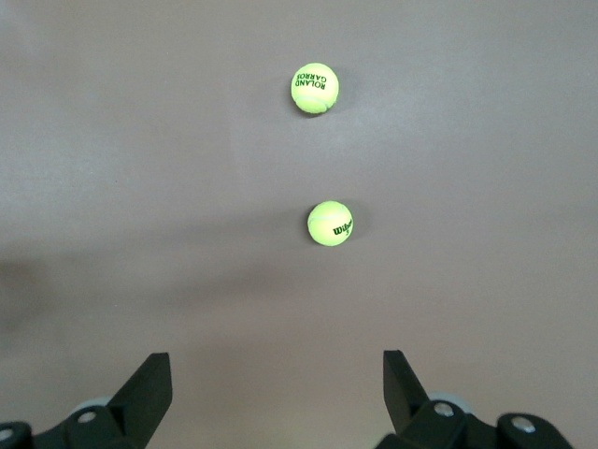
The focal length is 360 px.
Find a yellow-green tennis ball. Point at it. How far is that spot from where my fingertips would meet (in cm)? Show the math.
Where the fingertips would meet: at (277, 357), depth: about 16.4 cm
Yellow-green tennis ball: at (314, 86), depth: about 48.7 cm
Ahead = object depth - fingertip depth = 48.7 - 16.4 = 32.3 cm
Right of the fingertips: about 2.8 cm
Down from the fingertips: about -24.8 cm
Total distance = sqrt(ahead^2 + right^2 + down^2) = sqrt(32.3^2 + 2.8^2 + (-24.8)^2) = 40.8 cm
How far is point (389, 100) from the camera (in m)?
0.547
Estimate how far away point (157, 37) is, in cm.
53.7
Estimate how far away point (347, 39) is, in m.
0.532
